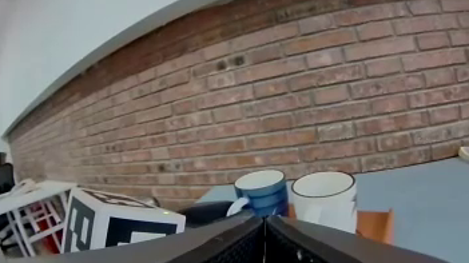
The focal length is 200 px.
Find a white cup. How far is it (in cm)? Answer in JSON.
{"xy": [333, 200], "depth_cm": 20.3}
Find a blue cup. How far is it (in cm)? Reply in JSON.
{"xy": [262, 191], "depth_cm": 26.8}
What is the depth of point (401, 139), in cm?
56.4
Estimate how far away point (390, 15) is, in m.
0.533
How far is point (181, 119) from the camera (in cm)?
77.8
